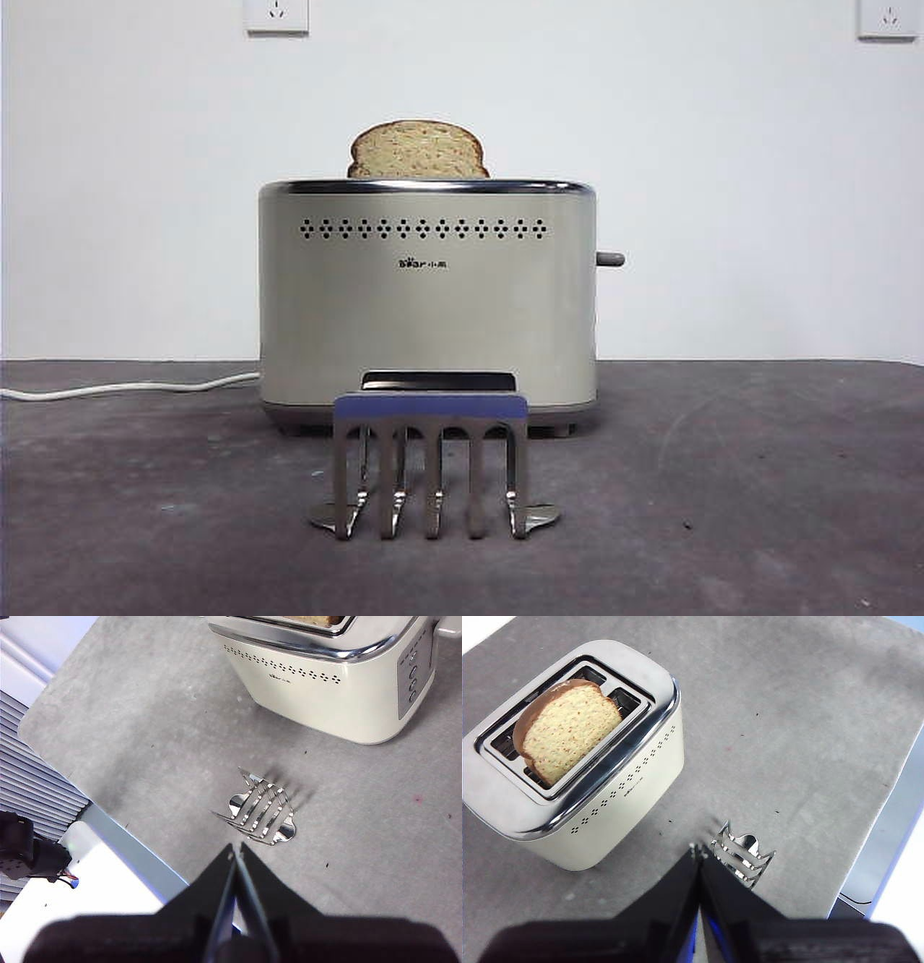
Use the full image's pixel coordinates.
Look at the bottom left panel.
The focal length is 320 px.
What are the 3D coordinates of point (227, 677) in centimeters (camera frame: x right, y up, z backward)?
(-1.7, 20.2, -59.5)

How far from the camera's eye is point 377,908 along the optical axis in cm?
36.2

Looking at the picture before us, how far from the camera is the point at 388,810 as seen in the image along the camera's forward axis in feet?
1.298

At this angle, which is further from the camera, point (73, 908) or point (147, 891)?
point (73, 908)

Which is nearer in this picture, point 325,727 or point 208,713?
point 325,727

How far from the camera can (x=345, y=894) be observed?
0.381m

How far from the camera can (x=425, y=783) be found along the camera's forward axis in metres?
0.390

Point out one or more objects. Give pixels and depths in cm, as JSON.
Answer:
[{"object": "rack", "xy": [258, 809], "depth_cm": 46.9}]

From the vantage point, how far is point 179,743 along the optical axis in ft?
1.916

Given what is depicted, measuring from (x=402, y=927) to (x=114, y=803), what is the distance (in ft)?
1.949

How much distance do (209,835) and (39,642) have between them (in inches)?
47.48

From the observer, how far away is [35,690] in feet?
4.275

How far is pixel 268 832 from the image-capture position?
450 millimetres

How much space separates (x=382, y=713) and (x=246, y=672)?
17.8cm

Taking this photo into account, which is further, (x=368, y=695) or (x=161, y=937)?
(x=368, y=695)

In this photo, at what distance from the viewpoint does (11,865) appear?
464mm

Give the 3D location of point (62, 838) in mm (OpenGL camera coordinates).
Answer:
(-329, -94, -618)

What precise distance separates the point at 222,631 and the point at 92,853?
0.424 m
